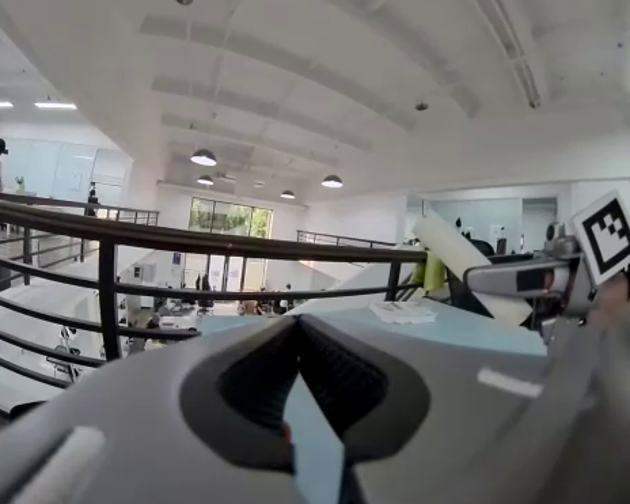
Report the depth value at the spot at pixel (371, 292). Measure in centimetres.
109.6 centimetres from the camera.

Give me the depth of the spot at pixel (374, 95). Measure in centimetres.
I'd estimate 284.3 centimetres.

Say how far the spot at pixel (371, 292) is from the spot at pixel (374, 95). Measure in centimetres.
That's roughly 343.8 centimetres.

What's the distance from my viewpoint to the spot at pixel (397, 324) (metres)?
It's 0.761 metres away.

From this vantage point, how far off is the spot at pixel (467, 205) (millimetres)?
Its depth is about 4049 millimetres.

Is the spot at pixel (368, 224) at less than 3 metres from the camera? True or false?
False.

